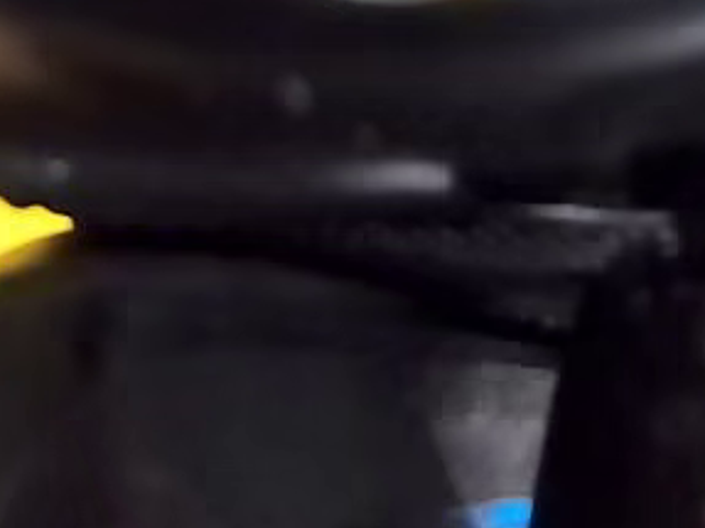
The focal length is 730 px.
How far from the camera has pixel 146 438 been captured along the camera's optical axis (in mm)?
81

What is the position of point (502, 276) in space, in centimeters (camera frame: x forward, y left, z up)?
(6.8, -1.4, -0.1)

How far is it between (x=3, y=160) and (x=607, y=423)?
5.2 centimetres

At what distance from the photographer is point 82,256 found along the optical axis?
7.4 centimetres

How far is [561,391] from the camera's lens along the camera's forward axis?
6.7 centimetres

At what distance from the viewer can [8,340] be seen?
7.7cm

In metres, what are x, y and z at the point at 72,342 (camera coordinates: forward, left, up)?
(0.077, 0.029, -0.008)

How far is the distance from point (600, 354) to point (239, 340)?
37 mm

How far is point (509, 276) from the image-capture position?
0.222 ft

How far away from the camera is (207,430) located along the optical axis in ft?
0.267

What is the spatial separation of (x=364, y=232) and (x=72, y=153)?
0.076 feet

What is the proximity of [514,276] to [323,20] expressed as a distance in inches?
1.13

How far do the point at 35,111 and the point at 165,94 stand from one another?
1.0 cm

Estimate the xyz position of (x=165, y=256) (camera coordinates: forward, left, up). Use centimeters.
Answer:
(7.4, 1.8, 0.0)

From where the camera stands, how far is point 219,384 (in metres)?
0.079

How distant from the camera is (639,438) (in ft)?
0.172

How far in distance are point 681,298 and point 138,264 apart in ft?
0.162

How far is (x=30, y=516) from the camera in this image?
0.267ft
